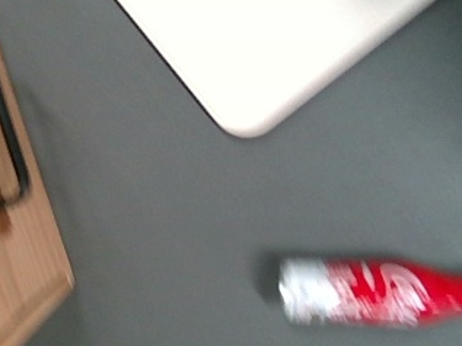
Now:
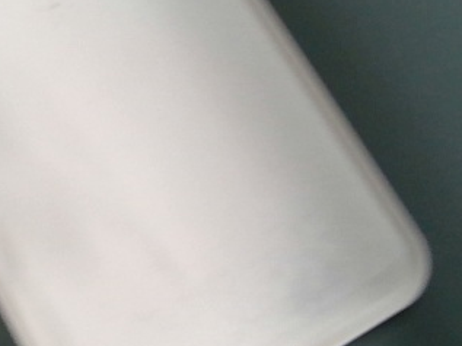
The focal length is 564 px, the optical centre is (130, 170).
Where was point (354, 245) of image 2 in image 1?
out of view
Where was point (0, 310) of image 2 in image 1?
[145, 44]
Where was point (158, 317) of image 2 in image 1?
[261, 27]
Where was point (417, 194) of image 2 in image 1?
out of view
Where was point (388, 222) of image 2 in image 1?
out of view
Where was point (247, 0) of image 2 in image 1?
out of view
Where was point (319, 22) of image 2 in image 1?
out of view
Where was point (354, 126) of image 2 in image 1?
out of view
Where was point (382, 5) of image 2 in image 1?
out of view
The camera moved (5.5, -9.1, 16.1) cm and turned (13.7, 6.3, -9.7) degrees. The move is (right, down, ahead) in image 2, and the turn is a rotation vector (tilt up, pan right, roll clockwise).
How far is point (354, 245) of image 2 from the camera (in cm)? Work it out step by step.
Match in image 1: out of view, so can't triangulate
Depth by eye: about 39.5 cm
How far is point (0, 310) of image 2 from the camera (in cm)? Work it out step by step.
Match in image 1: (145, 44)
Lens distortion: small
Without the rotation = (145, 44) rotated by (-13.7, -6.3, 9.7) degrees = (93, 179)
Disparity in y = 179 - 310 = -131 px
Pixels from centre = 179 - 170 = 9 px
Depth = (focal length * move down - pixels from centre * move ahead) / disparity = (564 * (-9.1) - 9 * 16.1) / (-131) = (-5132.4 - 144.9) / (-131) = -5277.3 / (-131) = 40.3 cm
